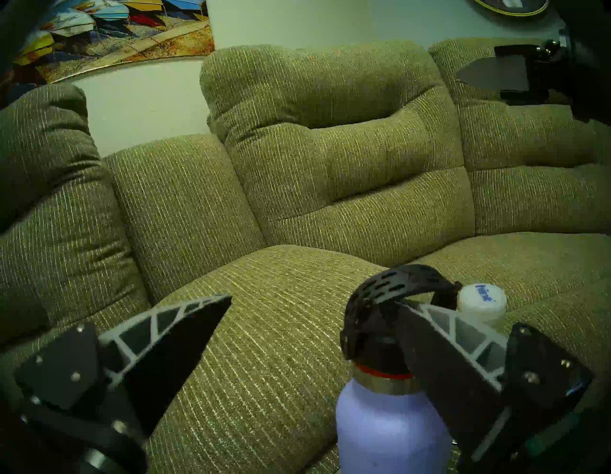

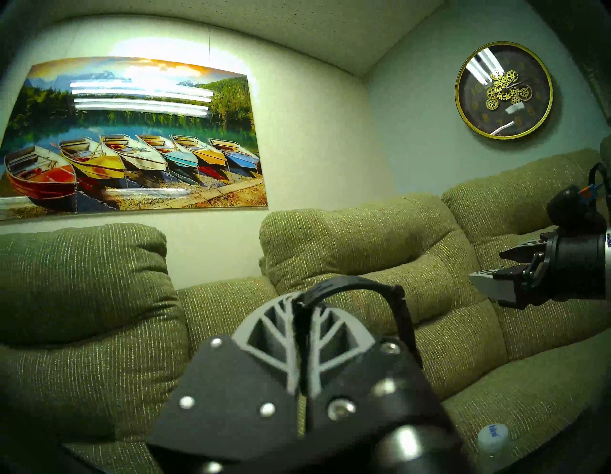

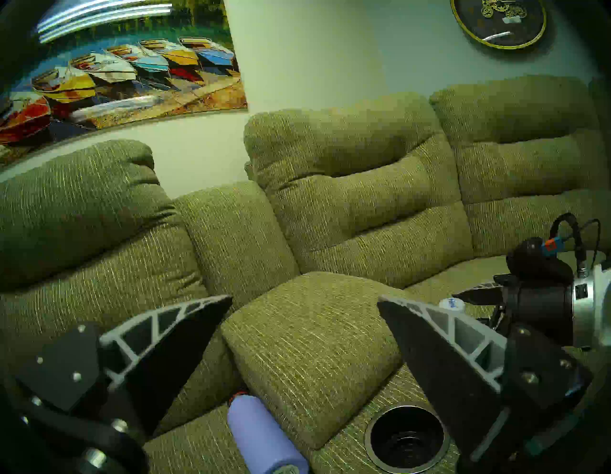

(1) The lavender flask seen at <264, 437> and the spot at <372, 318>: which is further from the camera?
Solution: spot at <372, 318>
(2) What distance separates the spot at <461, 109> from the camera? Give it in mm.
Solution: 764
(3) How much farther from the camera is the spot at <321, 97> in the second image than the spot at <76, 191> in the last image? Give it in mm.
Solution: 1159
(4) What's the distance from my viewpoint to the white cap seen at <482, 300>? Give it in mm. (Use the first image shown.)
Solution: 151
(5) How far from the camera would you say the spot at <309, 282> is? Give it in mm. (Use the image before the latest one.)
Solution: 663
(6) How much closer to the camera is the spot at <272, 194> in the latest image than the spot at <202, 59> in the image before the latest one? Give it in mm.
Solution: 364
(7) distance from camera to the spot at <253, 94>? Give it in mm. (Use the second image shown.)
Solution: 1238
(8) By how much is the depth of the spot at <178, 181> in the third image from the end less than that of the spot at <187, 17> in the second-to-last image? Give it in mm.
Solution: 596
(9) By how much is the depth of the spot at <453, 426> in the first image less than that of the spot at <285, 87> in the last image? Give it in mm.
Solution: 1041
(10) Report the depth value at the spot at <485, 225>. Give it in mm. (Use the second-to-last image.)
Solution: 762
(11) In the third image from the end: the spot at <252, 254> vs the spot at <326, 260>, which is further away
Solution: spot at <252, 254>
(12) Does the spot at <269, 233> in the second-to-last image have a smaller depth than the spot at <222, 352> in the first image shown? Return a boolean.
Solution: False
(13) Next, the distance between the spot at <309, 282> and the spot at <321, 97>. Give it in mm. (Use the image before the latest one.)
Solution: 1405
